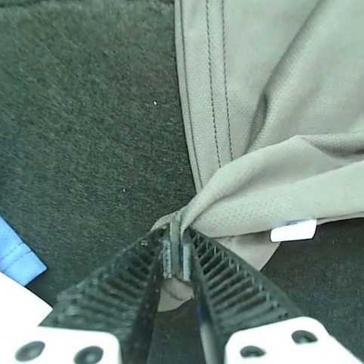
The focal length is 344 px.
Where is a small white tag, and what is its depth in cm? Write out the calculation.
Location: (293, 231)
Opposite edges: (270, 234), (315, 229)
Size in the image = sqrt((315 - 270)**2 + (234 - 229)**2) = 45 px
True size ~ 2.0 cm
Distance = focal length * true size / size in the image = 344 * 2.0 / 45 = 15.3 cm
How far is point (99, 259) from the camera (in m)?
0.186
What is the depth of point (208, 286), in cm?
9.9
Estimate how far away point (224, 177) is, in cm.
14.2
